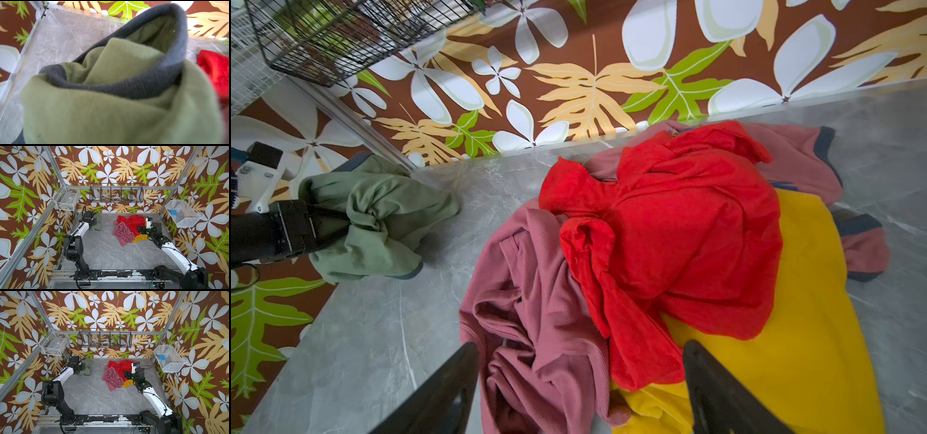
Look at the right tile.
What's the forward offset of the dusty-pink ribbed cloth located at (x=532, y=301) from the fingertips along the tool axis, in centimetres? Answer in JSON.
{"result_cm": 14.5}
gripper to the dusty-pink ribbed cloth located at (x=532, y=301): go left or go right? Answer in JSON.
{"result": "left"}
